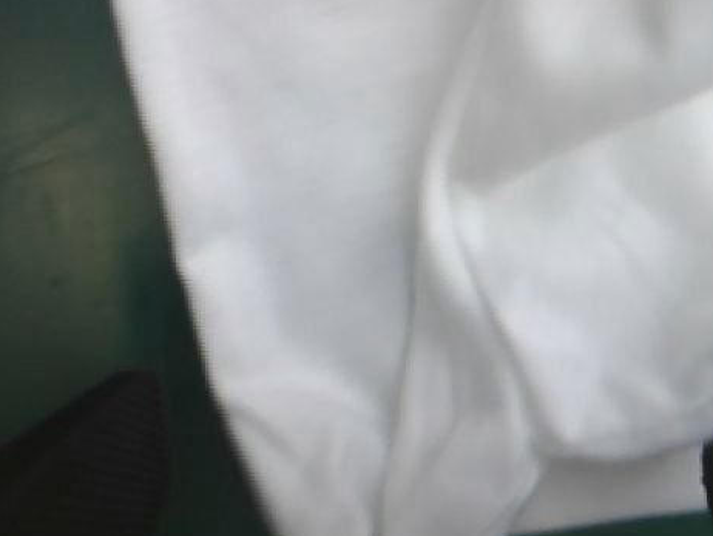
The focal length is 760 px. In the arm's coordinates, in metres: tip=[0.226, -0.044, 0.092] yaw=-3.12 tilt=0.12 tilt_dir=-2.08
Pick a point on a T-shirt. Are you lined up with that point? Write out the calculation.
T-shirt: at (564, 198)
Where the gripper would land: (443, 420)
Error right in the image ≈ 0.020 m
Error up in the image ≈ 0.035 m
Image right, in the arm's axes = (cos(yaw), sin(yaw)) = (cos(-3.12), sin(-3.12)) = (-1.000, -0.022)
Image up, in the arm's axes = (-sin(yaw), cos(yaw)) = (0.022, -1.000)
Move = error right × image right + error up × image up = 0.020 × (-1.000, -0.022) + 0.035 × (0.022, -1.000) = (-0.019, -0.035) m
New position = tip + move = (0.226, -0.044) + (-0.019, -0.035) = (0.207, -0.079) m
Distance to move = √((-0.019)² + (-0.035)²) = 0.040 m
Lined up (within 0.02 m)? 0.040 ≥ 0.02, so no
